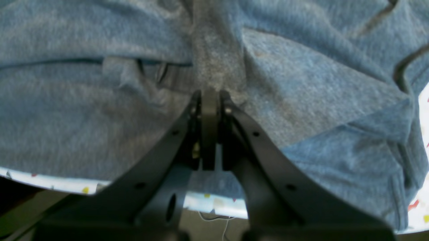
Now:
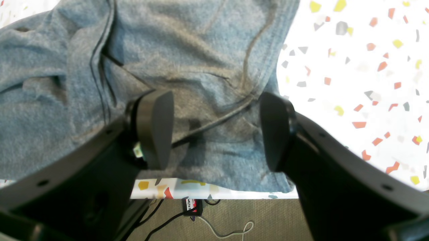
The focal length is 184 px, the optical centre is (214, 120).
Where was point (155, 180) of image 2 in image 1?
hidden
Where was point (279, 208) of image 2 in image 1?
hidden
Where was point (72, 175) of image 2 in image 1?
on the gripper
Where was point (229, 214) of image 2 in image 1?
hidden
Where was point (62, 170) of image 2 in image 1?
on the gripper
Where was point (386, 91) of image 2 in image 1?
out of view
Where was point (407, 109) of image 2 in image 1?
out of view
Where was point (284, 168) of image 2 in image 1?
on the gripper
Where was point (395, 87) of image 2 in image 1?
out of view
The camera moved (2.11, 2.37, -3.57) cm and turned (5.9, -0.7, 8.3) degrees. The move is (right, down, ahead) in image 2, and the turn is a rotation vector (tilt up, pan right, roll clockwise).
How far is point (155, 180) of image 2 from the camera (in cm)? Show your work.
In image 1: hidden, so can't triangulate
Depth by eye ≈ 21.6 cm
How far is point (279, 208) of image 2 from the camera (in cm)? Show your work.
In image 1: hidden, so can't triangulate
Depth by eye ≈ 98.5 cm
